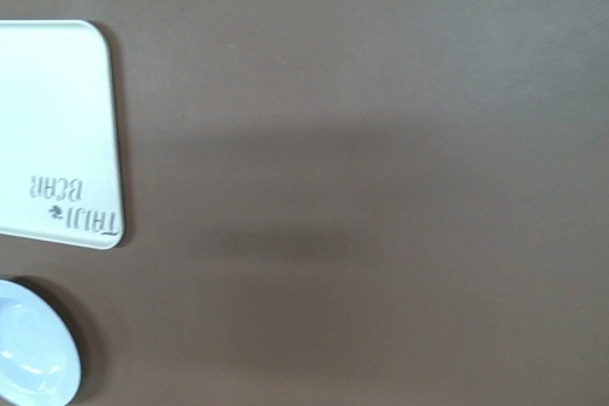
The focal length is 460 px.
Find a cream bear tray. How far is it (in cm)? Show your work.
Position in the image: (6, 145)
Edge pixels: (9, 21), (9, 234)
Apparent size = 234 − 21 = 213 px
Real size ≈ 27.3 cm
Depth = focal length × real size ÷ apparent size = 460 × 27.3 ÷ 213 = 59.0 cm
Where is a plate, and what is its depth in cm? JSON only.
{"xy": [17, 342], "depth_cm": 70.1}
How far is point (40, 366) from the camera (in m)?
0.703
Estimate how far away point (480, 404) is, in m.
0.508
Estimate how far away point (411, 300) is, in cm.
49.3
